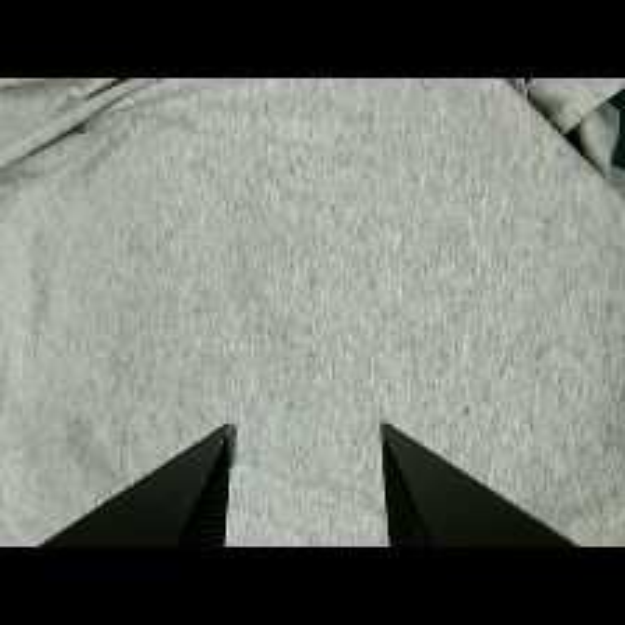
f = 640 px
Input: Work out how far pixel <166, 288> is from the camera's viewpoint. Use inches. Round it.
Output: Around 14 inches.
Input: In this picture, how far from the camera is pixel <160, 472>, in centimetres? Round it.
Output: Around 13 centimetres.
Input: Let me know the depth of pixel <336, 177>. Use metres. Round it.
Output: Around 0.32 metres.
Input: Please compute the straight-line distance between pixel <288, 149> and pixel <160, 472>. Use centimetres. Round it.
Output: Around 23 centimetres.
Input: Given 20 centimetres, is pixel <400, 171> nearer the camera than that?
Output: Nope.
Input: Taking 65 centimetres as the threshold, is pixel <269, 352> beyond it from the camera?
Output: Nope.
